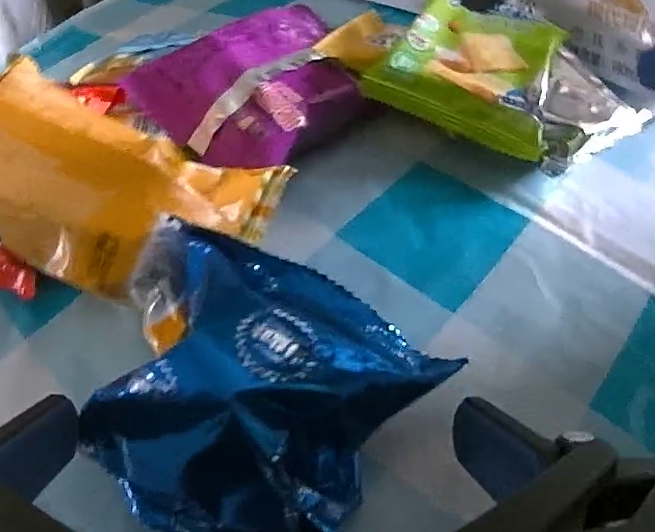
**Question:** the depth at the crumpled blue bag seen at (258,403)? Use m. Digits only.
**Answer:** 0.118

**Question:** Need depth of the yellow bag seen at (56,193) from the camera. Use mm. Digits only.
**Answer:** 164

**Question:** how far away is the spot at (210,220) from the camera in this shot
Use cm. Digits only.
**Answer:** 17.7

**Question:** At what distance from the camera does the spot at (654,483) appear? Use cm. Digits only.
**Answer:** 8.0

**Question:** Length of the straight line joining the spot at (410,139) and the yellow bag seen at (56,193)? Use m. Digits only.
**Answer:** 0.153

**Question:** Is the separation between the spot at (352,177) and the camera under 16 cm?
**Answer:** Nope

